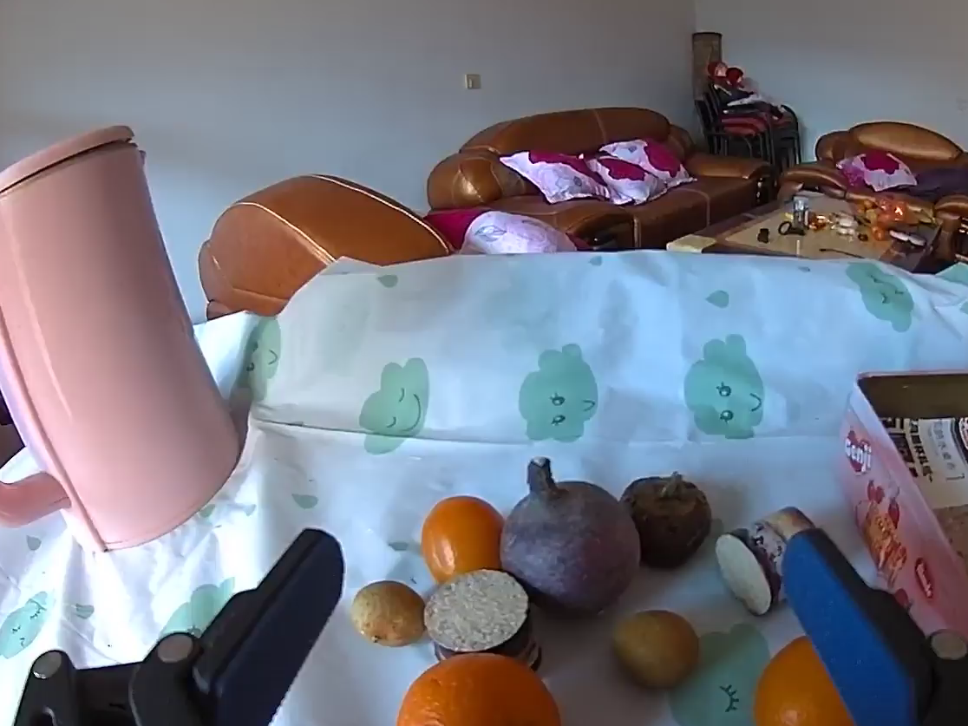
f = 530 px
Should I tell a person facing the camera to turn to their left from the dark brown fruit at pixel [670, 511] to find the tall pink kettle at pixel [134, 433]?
no
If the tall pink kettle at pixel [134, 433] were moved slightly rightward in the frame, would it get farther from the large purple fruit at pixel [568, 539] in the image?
no
